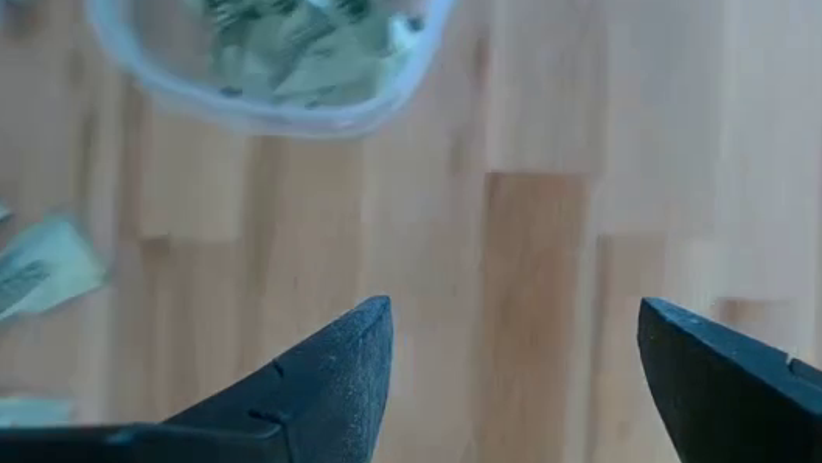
Q: How far is the fingertip position from the pale green packet at x=47, y=269? Use inches. Number only.
A: 6.6
Q: How far forward until the jaws are level with the container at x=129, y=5? Use inches. Number only.
A: 3.9
Q: In this wrist-cam shot, is the container on the left or the right side of the fingers?
A: left
Q: Homework: in the wrist camera image, how far above or below the gripper axis is the container? Use inches. Number only. Positive means up.
A: 2.7
